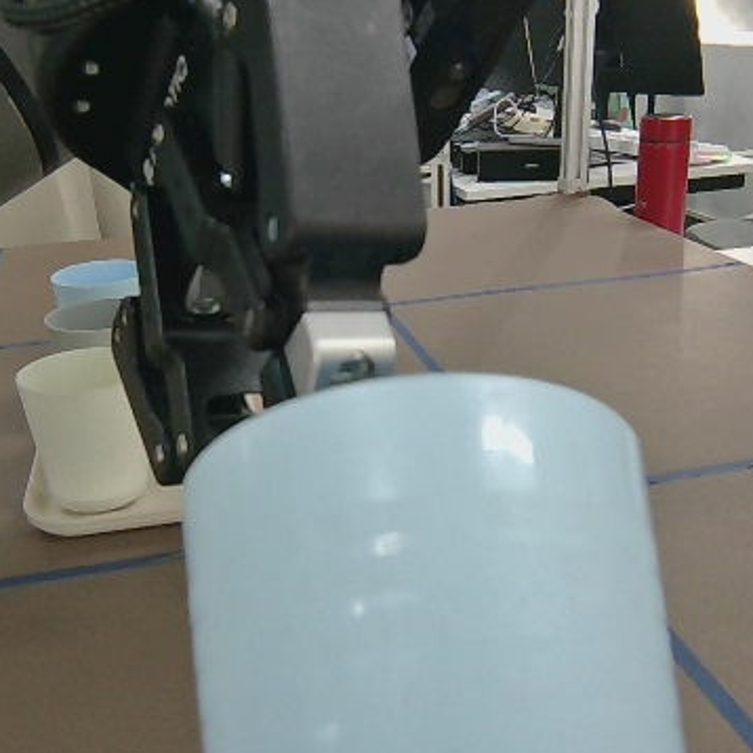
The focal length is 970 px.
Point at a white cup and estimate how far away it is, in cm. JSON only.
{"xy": [432, 625], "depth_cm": 11.6}
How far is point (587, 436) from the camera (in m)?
0.133
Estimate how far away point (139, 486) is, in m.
0.590
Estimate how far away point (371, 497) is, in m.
0.122
